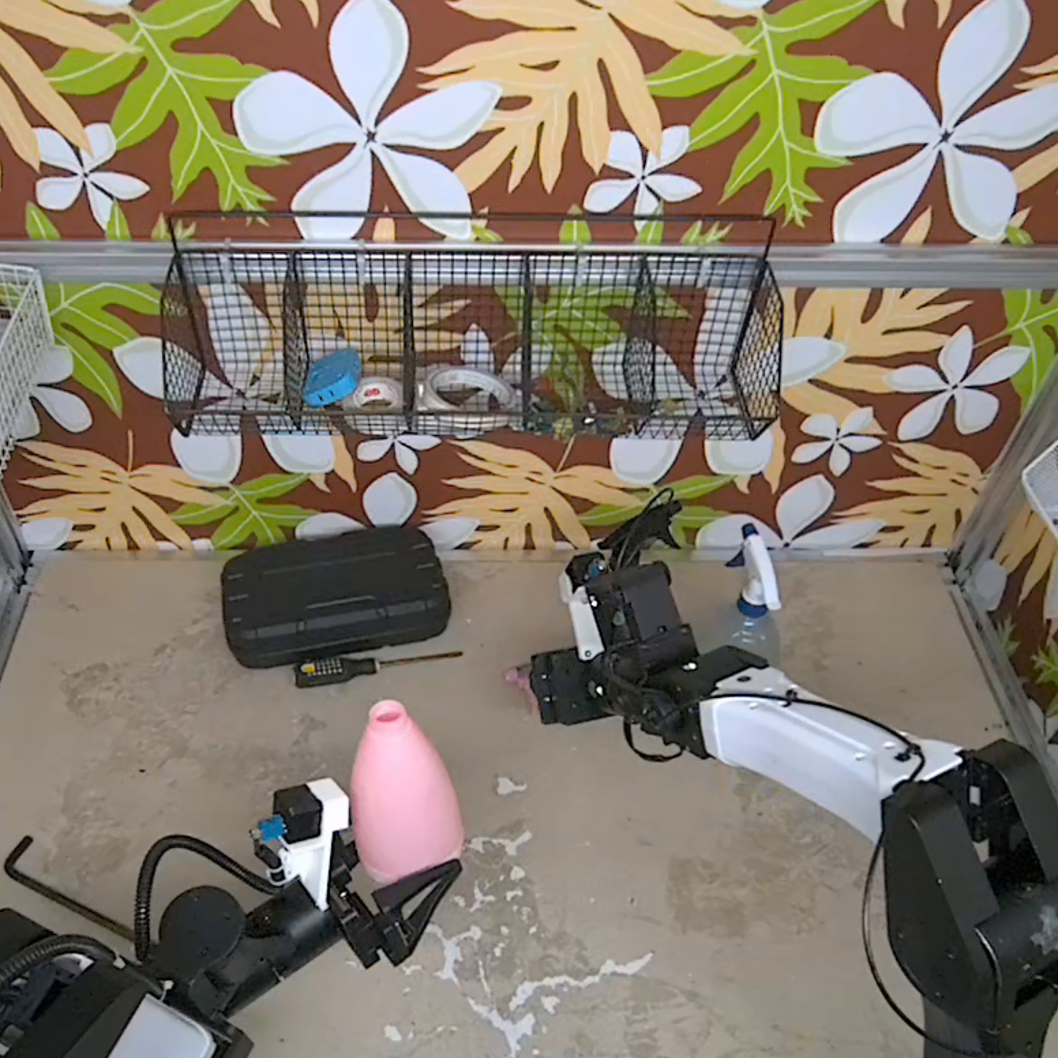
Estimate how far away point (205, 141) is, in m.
0.880
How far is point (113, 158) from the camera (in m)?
0.893
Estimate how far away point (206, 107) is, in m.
0.857
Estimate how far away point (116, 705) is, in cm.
109.3
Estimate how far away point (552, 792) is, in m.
1.018
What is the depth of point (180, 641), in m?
1.150
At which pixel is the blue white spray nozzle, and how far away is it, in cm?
(757, 562), 98.2 cm
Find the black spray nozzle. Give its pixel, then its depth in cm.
(622, 546), 104.9 cm
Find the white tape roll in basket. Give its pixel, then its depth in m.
(460, 386), 1.001 m
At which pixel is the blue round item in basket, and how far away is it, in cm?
(330, 381), 96.1 cm
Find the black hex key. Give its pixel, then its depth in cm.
(26, 880), 95.8 cm
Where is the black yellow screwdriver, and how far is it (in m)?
(308, 671), 1.092 m
